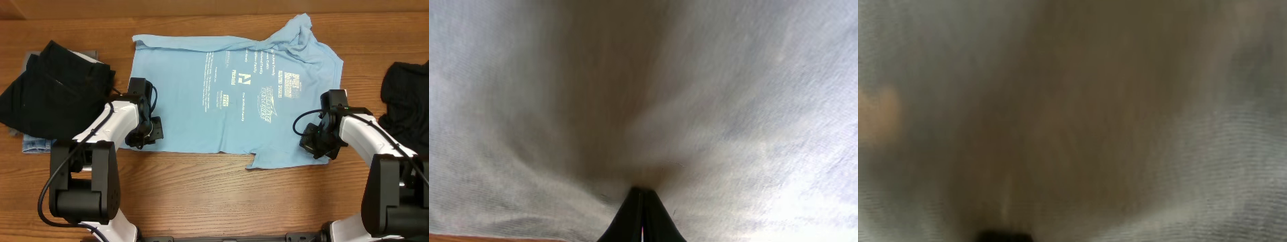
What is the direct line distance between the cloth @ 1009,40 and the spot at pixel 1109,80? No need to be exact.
Approximately 2 cm.
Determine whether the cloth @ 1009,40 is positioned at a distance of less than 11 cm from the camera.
Yes
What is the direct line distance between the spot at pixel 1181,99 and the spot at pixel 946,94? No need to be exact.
They're about 4 cm apart.
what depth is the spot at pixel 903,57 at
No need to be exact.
It's roughly 8 cm from the lens.
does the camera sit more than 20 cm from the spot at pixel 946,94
No
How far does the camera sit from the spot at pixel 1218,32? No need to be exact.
It's roughly 8 cm from the lens.
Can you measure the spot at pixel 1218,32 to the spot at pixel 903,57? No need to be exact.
6 cm or so.
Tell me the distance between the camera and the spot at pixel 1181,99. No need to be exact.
The depth is 9 cm.
